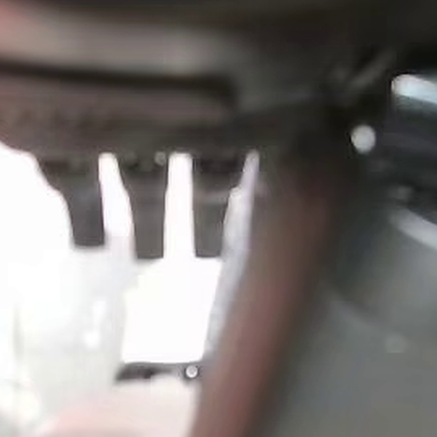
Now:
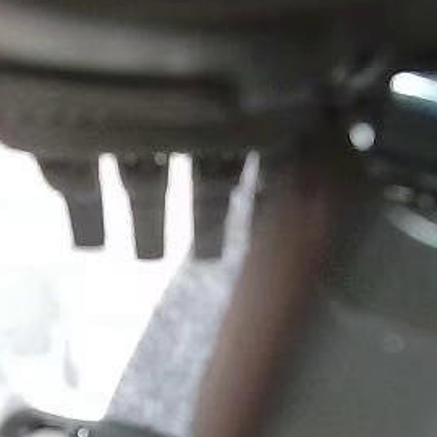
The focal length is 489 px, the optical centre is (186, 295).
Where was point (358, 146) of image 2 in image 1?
on the gripper
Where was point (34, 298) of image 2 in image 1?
[113, 261]
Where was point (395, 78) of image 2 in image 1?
on the gripper
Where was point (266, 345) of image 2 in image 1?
on the gripper
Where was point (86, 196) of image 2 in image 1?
on the gripper
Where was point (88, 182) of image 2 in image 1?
on the gripper
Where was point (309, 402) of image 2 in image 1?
on the gripper
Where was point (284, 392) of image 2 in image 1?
on the gripper
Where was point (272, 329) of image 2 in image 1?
on the gripper
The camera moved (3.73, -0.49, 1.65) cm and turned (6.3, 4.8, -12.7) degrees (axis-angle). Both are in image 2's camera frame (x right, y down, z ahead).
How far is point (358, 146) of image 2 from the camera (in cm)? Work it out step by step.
Same point in image 1: it moves with the camera, so can't triangulate
Depth ≈ 5.3 cm
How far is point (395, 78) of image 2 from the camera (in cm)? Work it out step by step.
Same point in image 1: it moves with the camera, so can't triangulate
Depth ≈ 4.9 cm
